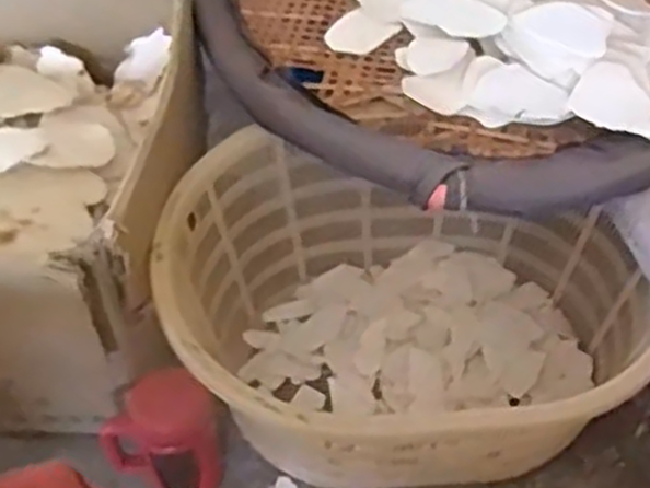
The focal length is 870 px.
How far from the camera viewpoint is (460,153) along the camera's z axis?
1015mm

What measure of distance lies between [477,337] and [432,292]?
9.2cm

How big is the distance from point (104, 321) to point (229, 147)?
258 mm

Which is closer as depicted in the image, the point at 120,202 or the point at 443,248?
the point at 120,202

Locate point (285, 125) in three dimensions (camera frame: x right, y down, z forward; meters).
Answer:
(-0.047, -0.142, 1.044)

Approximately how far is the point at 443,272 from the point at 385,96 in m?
0.271

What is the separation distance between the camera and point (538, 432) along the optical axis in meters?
0.971

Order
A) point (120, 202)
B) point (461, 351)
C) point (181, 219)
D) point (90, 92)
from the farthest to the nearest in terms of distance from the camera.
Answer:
point (90, 92) > point (461, 351) > point (181, 219) > point (120, 202)

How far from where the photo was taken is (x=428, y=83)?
1049mm

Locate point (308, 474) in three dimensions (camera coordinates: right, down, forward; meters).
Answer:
(-0.017, 0.266, 1.039)

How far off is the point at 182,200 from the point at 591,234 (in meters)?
0.515

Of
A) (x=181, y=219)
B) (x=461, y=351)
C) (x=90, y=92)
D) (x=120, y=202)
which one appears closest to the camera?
(x=120, y=202)

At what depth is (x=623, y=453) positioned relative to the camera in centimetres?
108.3

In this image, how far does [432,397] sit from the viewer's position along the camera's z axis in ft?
3.605

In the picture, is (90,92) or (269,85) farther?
(90,92)

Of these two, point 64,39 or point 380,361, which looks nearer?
point 380,361

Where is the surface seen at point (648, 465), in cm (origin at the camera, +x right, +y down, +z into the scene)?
(40.1, 27.5, 107.0)

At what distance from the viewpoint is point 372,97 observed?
1.089 m

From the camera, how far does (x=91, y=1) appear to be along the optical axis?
1.310m

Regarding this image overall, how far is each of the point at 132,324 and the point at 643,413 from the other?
639mm

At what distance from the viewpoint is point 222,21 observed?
3.858 feet

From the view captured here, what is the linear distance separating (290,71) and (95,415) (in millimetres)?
486

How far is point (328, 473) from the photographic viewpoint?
103.0 centimetres
